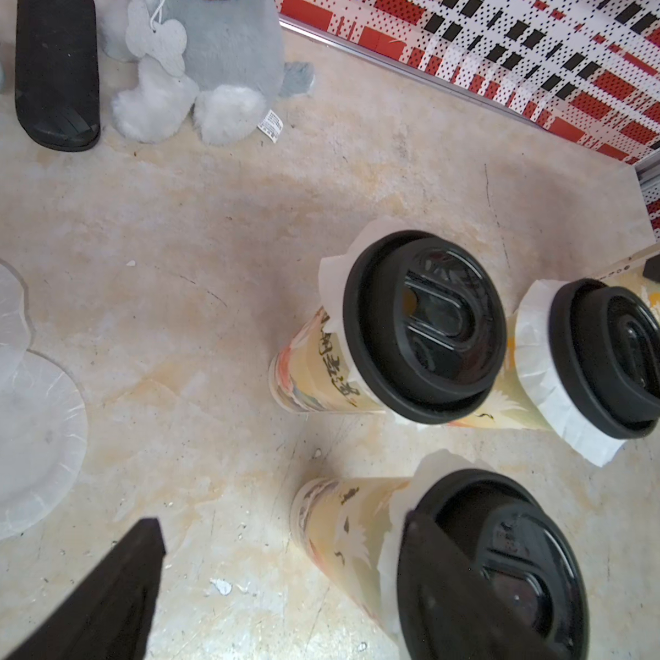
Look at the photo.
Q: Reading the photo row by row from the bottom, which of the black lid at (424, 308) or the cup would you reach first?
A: The cup.
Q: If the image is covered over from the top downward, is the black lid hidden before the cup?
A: Yes.
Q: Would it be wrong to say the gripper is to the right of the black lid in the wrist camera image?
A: Yes.
